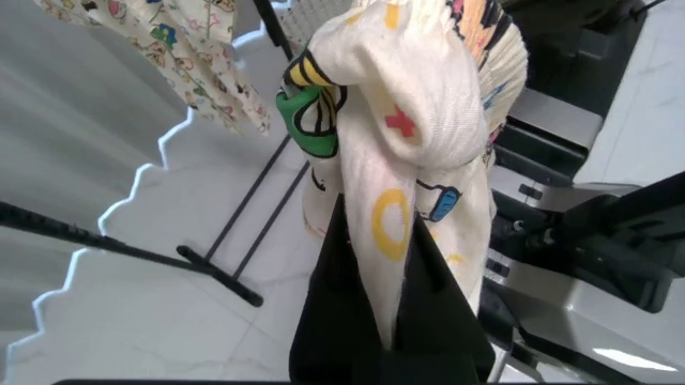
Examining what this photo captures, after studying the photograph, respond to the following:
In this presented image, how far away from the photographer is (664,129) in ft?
3.38

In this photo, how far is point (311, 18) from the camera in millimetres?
1129

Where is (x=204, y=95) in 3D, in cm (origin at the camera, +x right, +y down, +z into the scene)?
(-31.6, -23.2, 80.3)

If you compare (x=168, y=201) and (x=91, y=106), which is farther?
(x=168, y=201)

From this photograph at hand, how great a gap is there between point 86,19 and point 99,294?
1005 mm

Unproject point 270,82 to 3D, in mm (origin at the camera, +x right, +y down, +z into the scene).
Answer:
(-306, -490, 1506)

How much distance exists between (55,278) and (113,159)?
489 millimetres

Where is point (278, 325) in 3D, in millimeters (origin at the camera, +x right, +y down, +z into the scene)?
(-199, 423, 1117)

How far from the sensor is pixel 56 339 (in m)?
1.22

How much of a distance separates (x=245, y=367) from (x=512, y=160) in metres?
1.01

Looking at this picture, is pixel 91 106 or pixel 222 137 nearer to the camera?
pixel 91 106

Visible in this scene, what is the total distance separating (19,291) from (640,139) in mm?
2091

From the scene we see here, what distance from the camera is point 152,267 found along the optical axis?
126.7cm

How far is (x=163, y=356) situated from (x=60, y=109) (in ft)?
2.84

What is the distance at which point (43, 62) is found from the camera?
3.286 feet

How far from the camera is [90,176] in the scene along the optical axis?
4.130 feet

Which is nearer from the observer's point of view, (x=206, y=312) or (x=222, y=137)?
(x=206, y=312)

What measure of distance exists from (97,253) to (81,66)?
69.3 centimetres

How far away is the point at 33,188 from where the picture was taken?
1.11 meters

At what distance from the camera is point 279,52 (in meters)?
1.57

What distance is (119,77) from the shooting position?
47.38 inches
